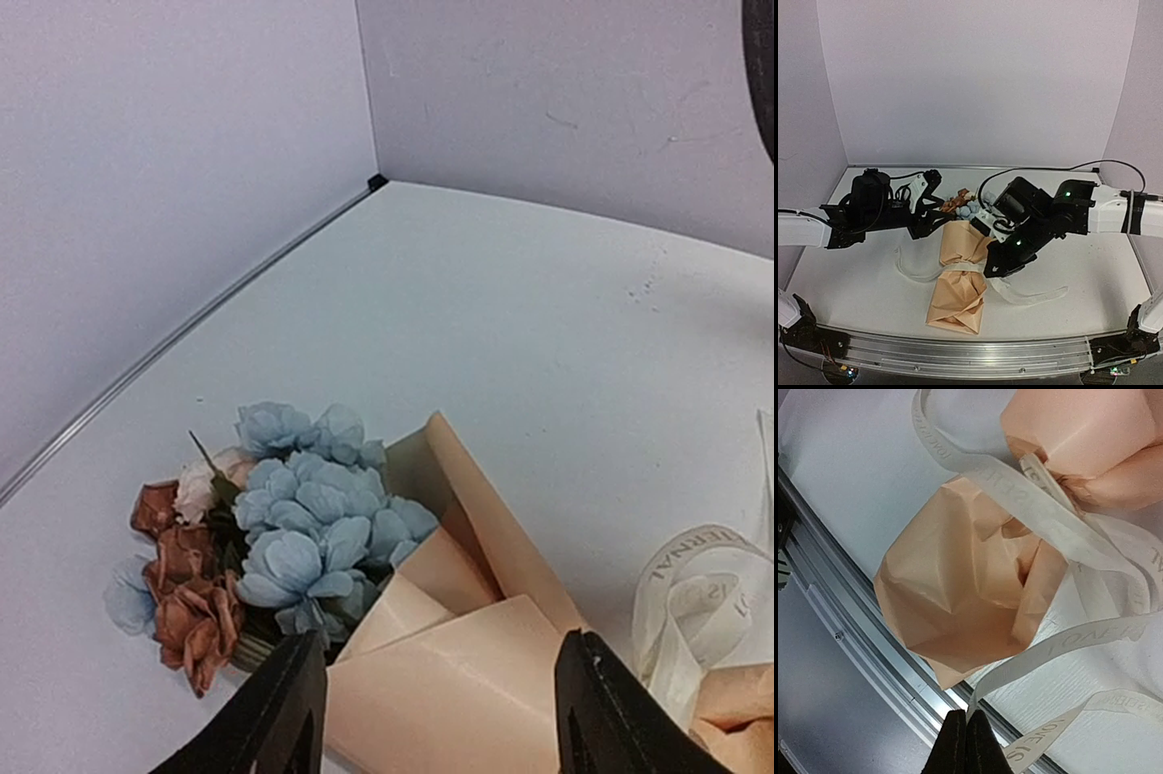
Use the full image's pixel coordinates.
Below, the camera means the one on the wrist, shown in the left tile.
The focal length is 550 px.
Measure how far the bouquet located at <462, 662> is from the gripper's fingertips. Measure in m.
roughly 0.12 m
